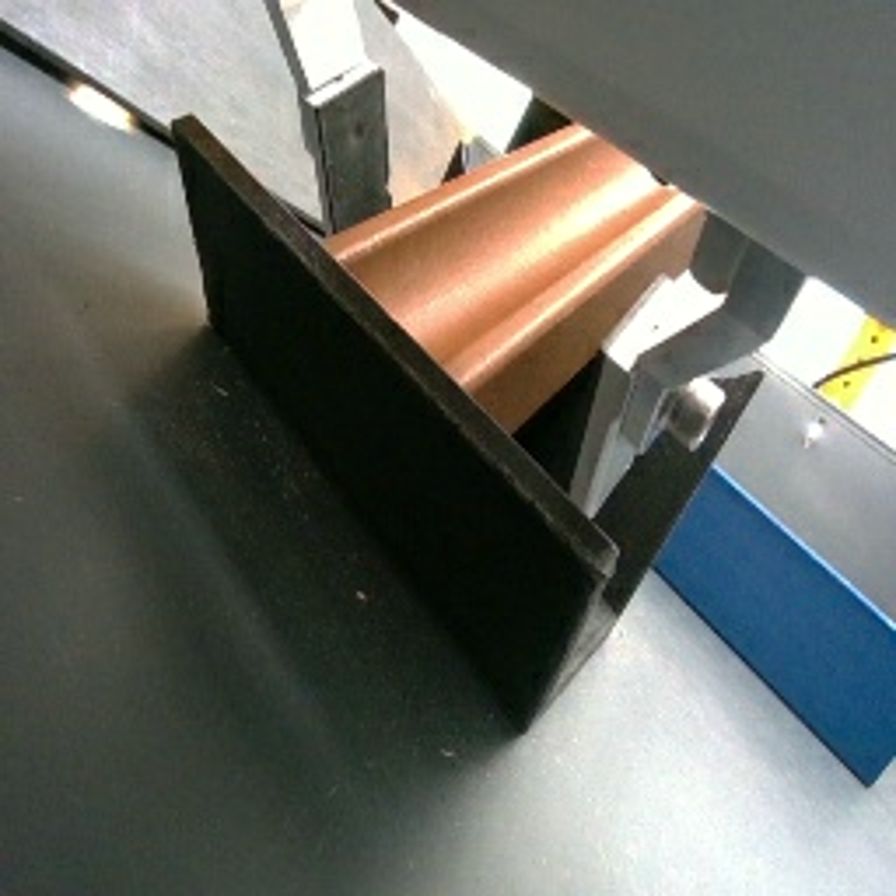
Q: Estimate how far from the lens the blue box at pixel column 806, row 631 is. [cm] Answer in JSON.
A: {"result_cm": 25.2}
